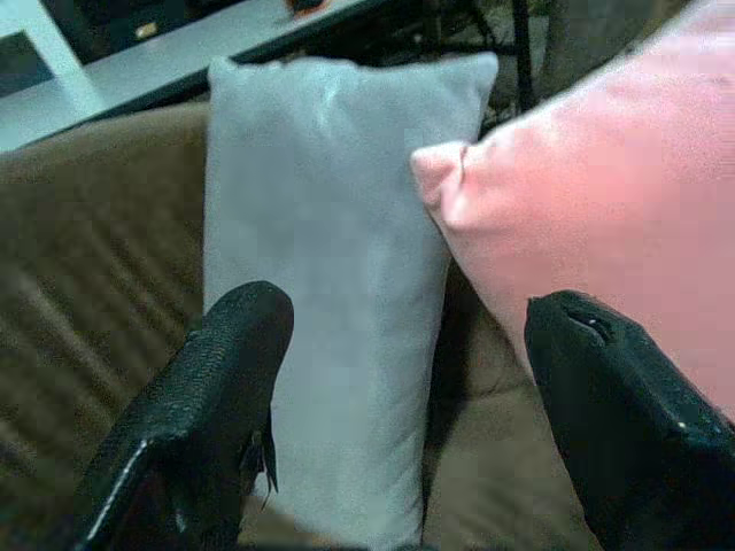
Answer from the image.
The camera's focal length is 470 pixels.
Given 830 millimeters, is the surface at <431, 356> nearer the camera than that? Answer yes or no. yes
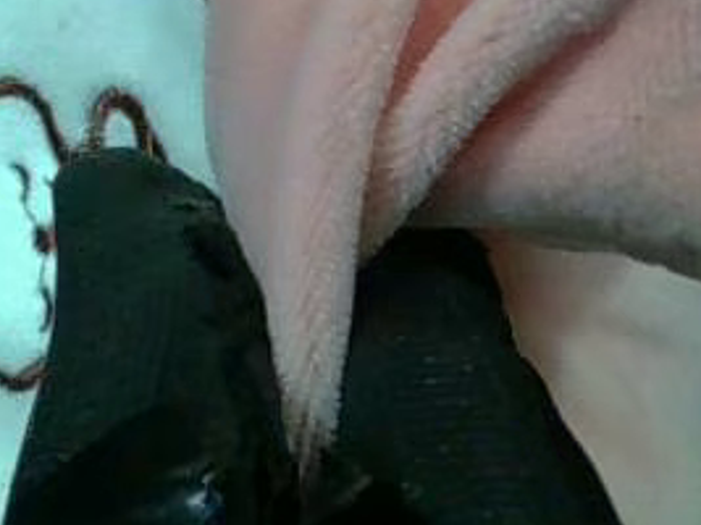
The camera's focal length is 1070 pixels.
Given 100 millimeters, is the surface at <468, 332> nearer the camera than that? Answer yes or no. yes
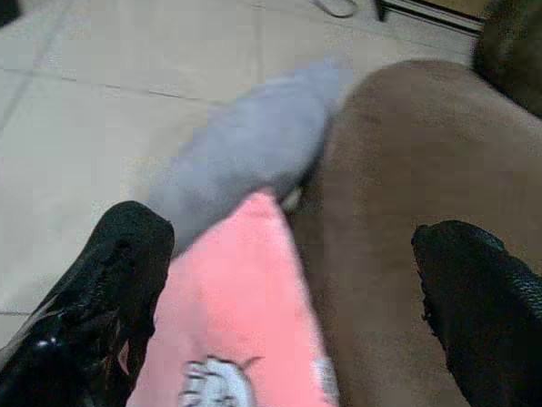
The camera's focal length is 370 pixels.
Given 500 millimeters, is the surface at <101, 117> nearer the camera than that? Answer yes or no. no
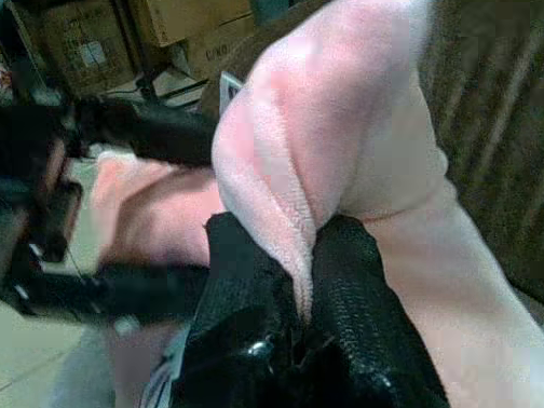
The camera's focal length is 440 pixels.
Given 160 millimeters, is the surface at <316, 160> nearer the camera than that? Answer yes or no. yes
